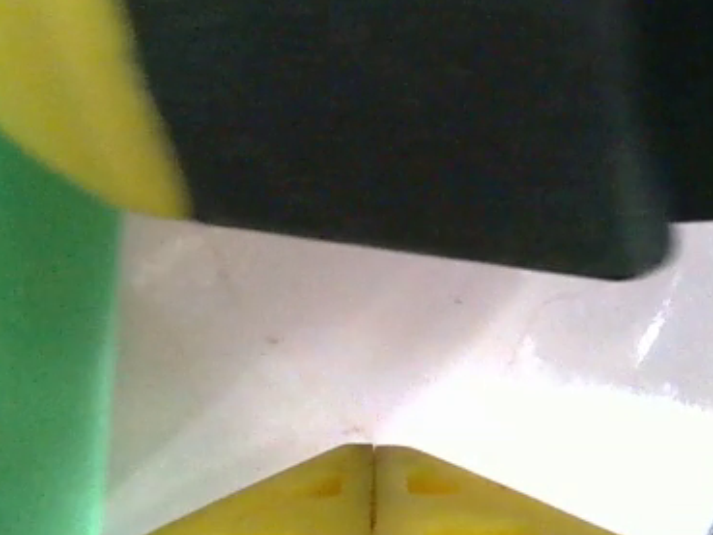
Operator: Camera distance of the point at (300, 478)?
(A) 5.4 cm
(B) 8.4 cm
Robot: B
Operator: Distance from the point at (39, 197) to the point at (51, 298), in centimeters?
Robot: 1.2 cm.
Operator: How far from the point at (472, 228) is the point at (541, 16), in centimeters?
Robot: 1.5 cm.
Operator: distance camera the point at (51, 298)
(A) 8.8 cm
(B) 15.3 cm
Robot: A
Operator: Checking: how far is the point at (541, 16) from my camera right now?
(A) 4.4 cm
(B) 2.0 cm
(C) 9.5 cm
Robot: A
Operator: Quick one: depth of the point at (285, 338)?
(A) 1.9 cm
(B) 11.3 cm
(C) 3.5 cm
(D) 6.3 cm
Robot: B
